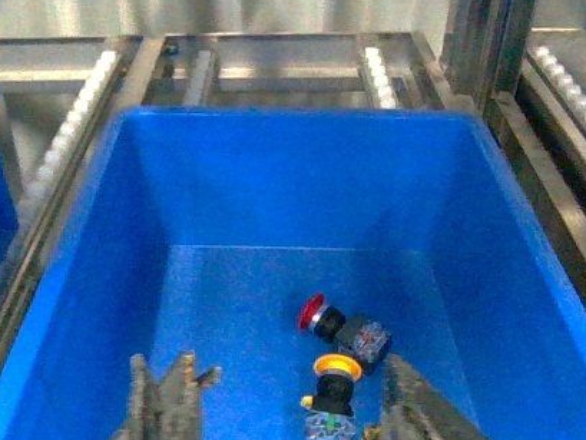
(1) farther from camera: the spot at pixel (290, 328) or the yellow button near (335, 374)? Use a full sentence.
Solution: Of the spot at pixel (290, 328) and the yellow button near (335, 374), the one farther from the camera is the spot at pixel (290, 328).
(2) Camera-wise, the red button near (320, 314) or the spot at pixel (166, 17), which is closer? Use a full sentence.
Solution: Out of the red button near (320, 314) and the spot at pixel (166, 17), closest to the camera is the red button near (320, 314).
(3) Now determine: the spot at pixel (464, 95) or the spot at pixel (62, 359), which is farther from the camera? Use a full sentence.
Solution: Of the spot at pixel (464, 95) and the spot at pixel (62, 359), the more remote from the camera is the spot at pixel (464, 95).
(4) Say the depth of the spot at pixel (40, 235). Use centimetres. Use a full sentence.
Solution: In this image, the depth of the spot at pixel (40, 235) is roughly 63.9 cm.
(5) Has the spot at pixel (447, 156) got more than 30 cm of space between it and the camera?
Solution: Yes
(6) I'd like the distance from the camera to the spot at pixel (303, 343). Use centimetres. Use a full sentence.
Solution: The range from the camera to the spot at pixel (303, 343) is 52.3 cm.
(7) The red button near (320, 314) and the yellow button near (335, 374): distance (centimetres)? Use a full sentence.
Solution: The Euclidean distance from the red button near (320, 314) to the yellow button near (335, 374) measures 7.1 cm.
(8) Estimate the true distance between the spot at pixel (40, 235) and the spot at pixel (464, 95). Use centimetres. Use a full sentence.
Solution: The spot at pixel (40, 235) and the spot at pixel (464, 95) are 68.3 cm apart.
